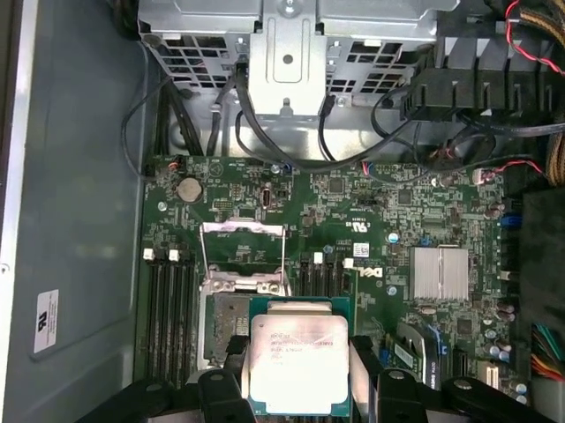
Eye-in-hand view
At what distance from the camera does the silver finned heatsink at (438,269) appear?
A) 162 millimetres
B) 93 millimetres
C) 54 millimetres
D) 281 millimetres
D
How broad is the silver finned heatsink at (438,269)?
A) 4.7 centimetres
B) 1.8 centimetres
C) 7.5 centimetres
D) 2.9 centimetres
A
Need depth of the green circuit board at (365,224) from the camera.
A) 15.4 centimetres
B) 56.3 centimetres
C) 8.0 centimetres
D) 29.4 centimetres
D
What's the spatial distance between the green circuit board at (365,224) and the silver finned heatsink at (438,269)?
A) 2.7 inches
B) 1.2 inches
A
